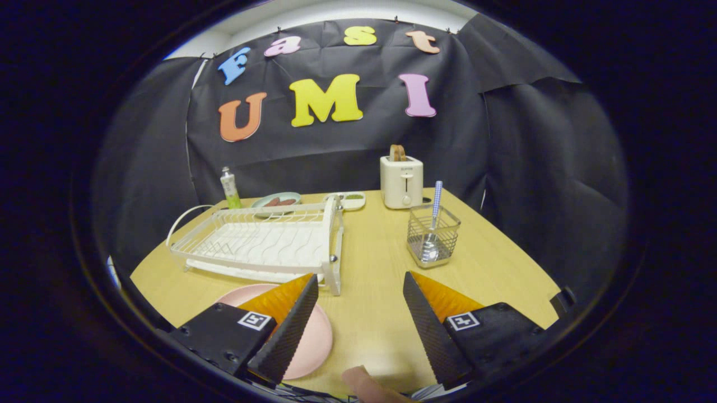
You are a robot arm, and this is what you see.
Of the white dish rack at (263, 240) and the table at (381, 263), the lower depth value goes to the table.
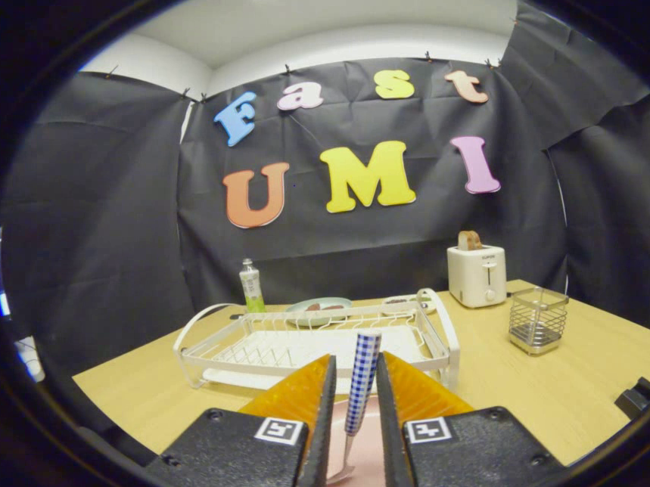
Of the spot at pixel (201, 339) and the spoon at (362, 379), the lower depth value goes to the spoon at (362, 379).
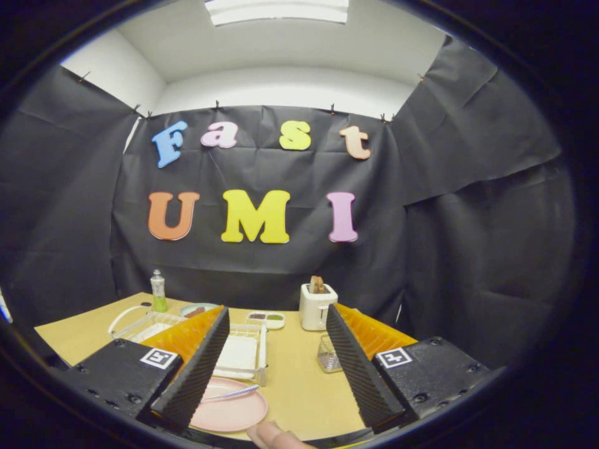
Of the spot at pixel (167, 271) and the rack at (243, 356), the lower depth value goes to the rack at (243, 356).
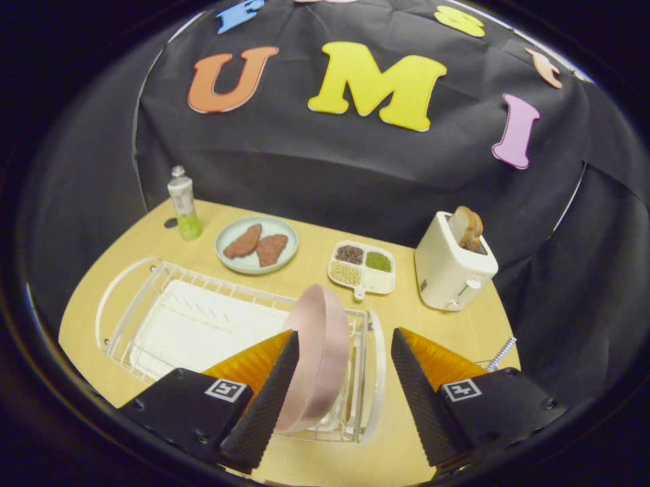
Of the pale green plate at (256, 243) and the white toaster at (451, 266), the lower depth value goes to the white toaster.
